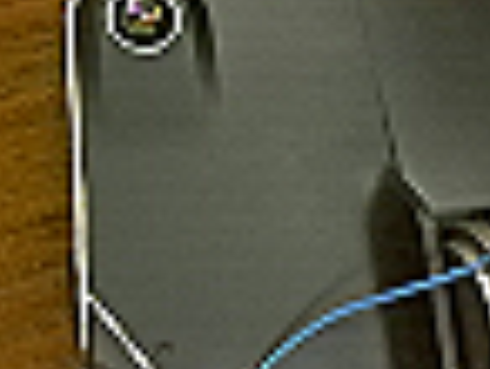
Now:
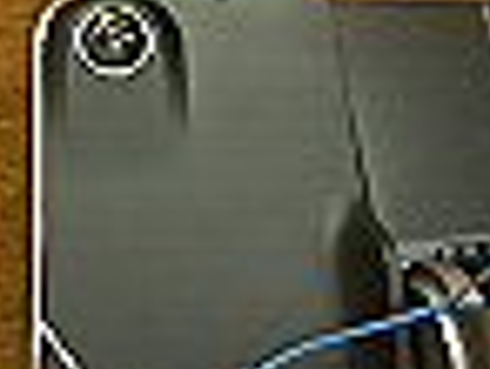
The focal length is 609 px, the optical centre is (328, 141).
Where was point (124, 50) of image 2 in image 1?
[152, 28]
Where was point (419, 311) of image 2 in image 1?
[457, 271]
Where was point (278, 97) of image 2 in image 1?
[305, 69]
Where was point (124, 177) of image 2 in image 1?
[159, 152]
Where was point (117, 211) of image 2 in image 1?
[155, 184]
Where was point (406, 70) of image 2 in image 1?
[428, 39]
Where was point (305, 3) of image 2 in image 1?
out of view
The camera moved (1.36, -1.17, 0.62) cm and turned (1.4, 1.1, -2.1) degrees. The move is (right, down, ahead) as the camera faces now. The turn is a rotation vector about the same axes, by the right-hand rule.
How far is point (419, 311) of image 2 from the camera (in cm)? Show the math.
In image 1: (457, 271)
Lens distortion: small
Without the rotation = (457, 271) rotated by (-1.4, -1.1, 2.1) degrees = (440, 291)
Disparity in x = 440 − 419 = 21 px
Pixels from centre = 440 − 328 = 112 px
Depth = (focal length × move right − pixels from centre × move ahead) / disparity = (609 × 1.36 − 112 × 0.62) / 21 = (828.24 − 69.44) / 21 = 758.8 / 21 = 36.1 cm
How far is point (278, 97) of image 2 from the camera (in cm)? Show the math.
In image 1: (305, 69)
Lens distortion: small
Without the rotation = (305, 69) rotated by (-1.4, -1.1, 2.1) degrees = (296, 83)
Disparity in x = 296 − 278 = 18 px
Pixels from centre = 296 − 328 = -32 px
Depth = (focal length × move right − pixels from centre × move ahead) / disparity = (609 × 1.36 − (-32) × 0.62) / 18 = (828.24 − (-19.84)) / 18 = 848.08 / 18 = 47.1 cm
